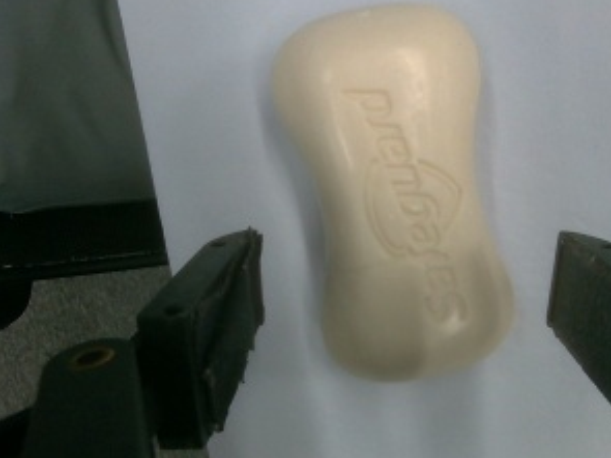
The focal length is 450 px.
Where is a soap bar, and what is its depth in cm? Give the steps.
Position in the image: (377, 67)
Edge pixels: (366, 8), (418, 375)
Apparent size = √((418 - 366)² + (375 - 8)²) = 371 px
Actual size ≈ 9.4 cm
Distance from the camera = focal length × actual size / apparent size = 450 × 9.4 / 371 = 11.4 cm
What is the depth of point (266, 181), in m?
0.134
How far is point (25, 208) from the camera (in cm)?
22.7
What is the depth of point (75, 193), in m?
0.222
